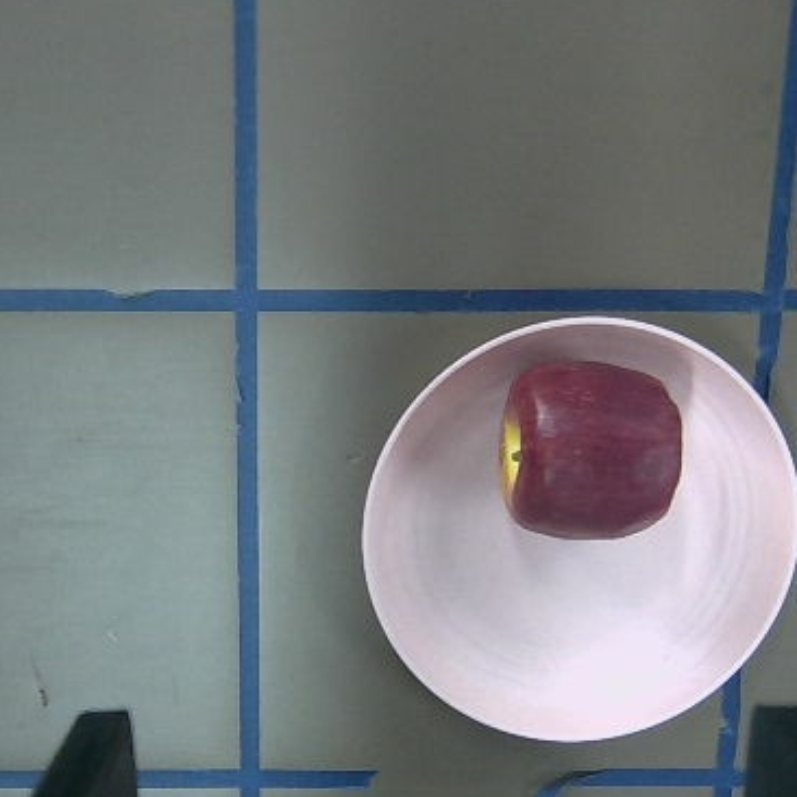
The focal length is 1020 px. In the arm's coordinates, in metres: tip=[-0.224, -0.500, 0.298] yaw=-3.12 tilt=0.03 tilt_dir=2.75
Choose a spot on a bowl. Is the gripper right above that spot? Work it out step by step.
Bowl: pixel (547, 636)
Spot straight below the gripper: (389, 435)
Gap right in the image ≈ 0.075 m
Gap up in the image ≈ -0.103 m
Image right, in the arm's axes = (cos(yaw), sin(yaw)) = (cos(-3.12), sin(-3.12)) = (-1.000, -0.022)
Image up, in the arm's axes = (-sin(yaw), cos(yaw)) = (0.022, -1.000)
Move = gap right * image right + gap up * image up = 0.075 * (-1.000, -0.022) + (-0.103) * (0.022, -1.000) = (-0.077, 0.101) m
Goal = tip + move = (-0.224, -0.500) + (-0.077, 0.101) = (-0.301, -0.399) m
Length of the move = sqrt((-0.077)^2 + 0.101^2) = 0.127 m
Lined up (within 0.02 m)? 0.127 >= 0.02, so no
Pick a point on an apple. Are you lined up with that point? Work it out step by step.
Apple: pixel (591, 430)
Spot straight below the gripper: (389, 435)
Gap right in the image ≈ 0.077 m
Gap up in the image ≈ 0.008 m
Image right, in the arm's axes = (cos(yaw), sin(yaw)) = (cos(-3.12), sin(-3.12)) = (-1.000, -0.022)
Image up, in the arm's axes = (-sin(yaw), cos(yaw)) = (0.022, -1.000)
Move = gap right * image right + gap up * image up = 0.077 * (-1.000, -0.022) + 0.008 * (0.022, -1.000) = (-0.077, -0.010) m
Goal = tip + move = (-0.224, -0.500) + (-0.077, -0.010) = (-0.301, -0.510) m
Length of the move = sqrt((-0.077)^2 + (-0.010)^2) = 0.078 m
Lined up (within 0.02 m)? 0.078 >= 0.02, so no
